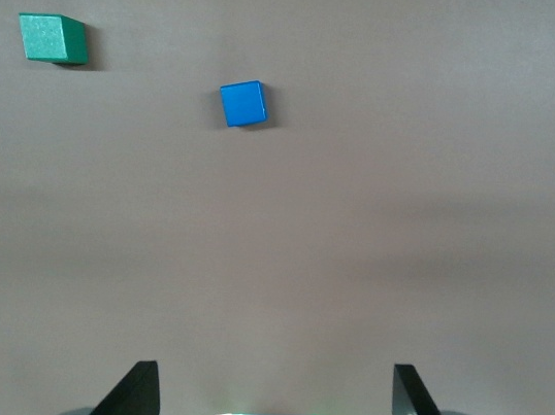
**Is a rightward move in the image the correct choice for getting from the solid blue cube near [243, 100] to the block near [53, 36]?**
No.

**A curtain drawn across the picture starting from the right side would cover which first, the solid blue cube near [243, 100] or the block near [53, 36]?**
The solid blue cube.

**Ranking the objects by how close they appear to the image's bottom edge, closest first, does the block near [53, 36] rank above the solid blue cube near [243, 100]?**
No.

